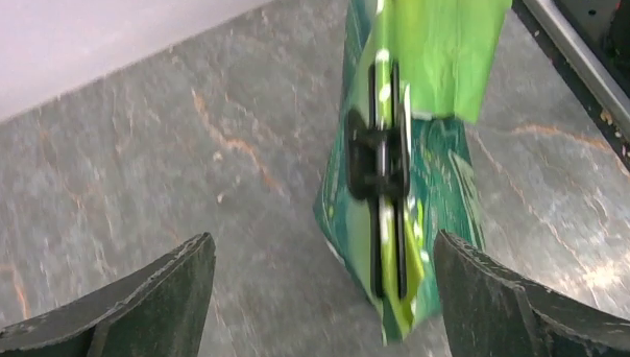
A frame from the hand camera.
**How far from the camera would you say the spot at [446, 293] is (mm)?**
It's about 133 mm away.

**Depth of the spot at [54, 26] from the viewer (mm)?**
It's about 555 mm away.

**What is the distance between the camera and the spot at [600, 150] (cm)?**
34.4 cm.

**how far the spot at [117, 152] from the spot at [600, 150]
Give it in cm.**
Best guess: 46.7 cm.

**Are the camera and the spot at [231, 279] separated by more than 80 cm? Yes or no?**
no

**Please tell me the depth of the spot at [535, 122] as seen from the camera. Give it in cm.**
I'd say 37.1 cm.

